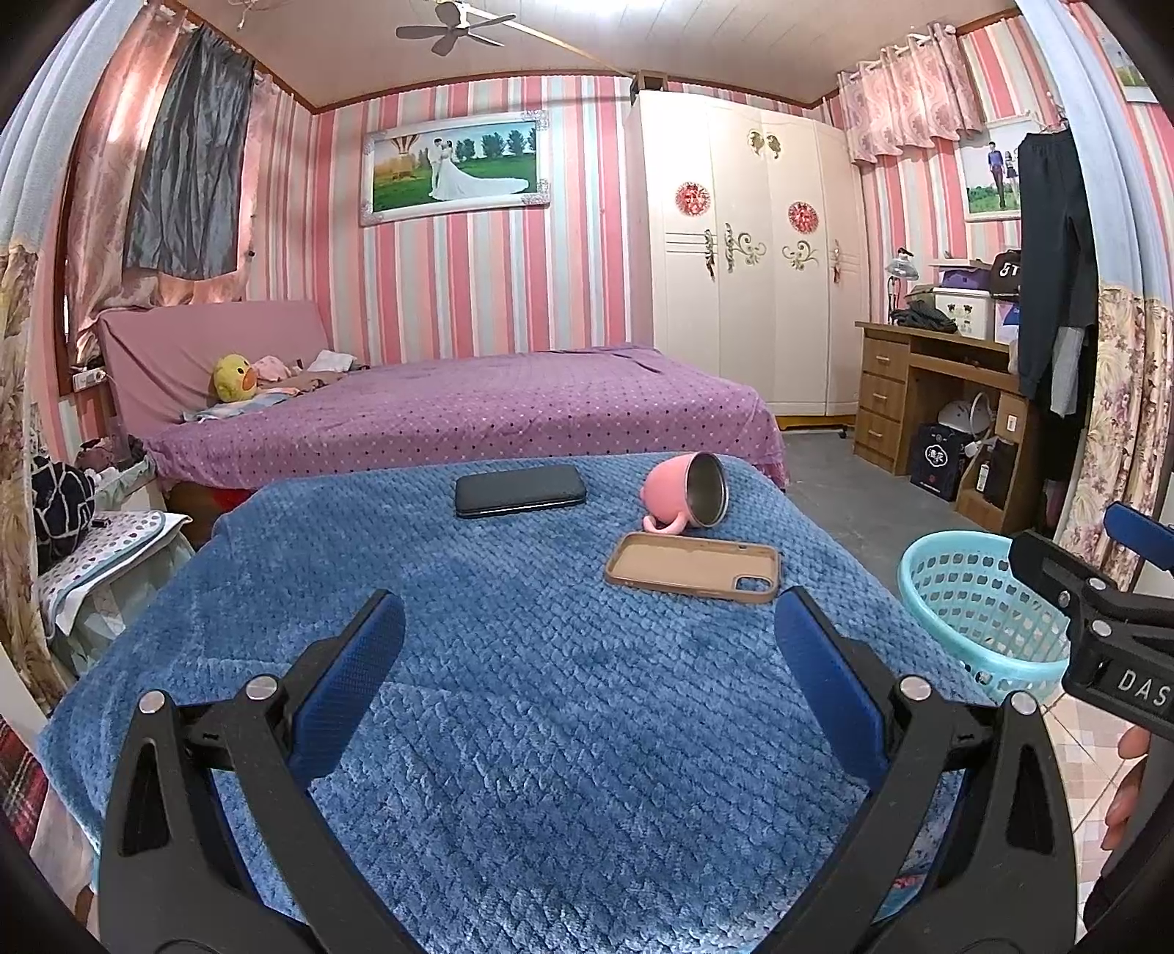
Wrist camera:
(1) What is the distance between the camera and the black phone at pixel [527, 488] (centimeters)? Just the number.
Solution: 53.8
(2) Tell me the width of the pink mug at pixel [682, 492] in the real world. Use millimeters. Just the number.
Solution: 69
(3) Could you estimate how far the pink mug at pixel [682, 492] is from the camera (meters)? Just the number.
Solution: 0.429
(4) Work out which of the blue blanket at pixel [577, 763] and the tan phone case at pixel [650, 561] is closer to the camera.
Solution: blue blanket
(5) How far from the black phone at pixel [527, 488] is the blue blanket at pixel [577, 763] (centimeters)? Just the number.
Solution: 36.4
